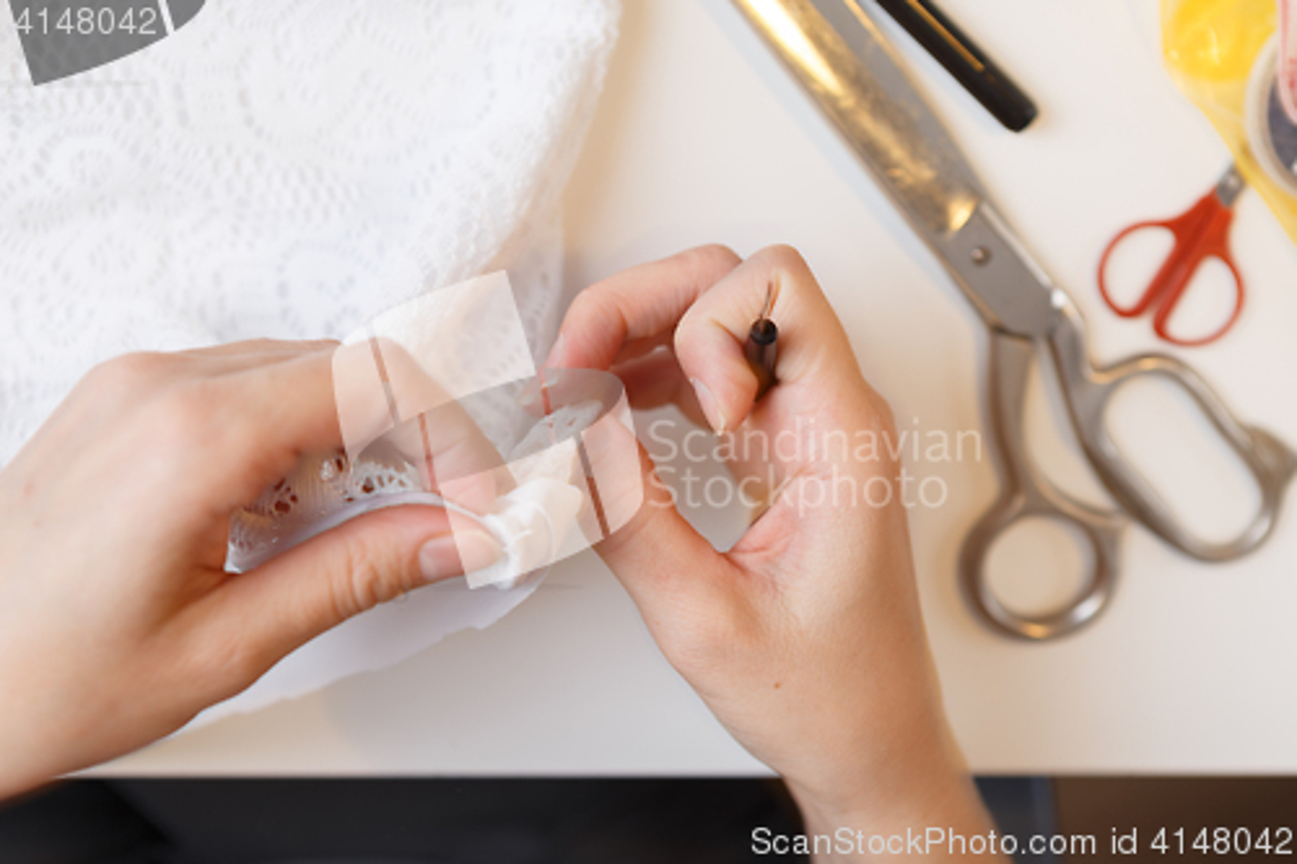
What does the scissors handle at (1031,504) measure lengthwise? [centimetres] 10.0 cm
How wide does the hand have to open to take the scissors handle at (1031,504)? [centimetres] 4.9 cm
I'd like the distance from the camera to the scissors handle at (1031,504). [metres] 0.347 m
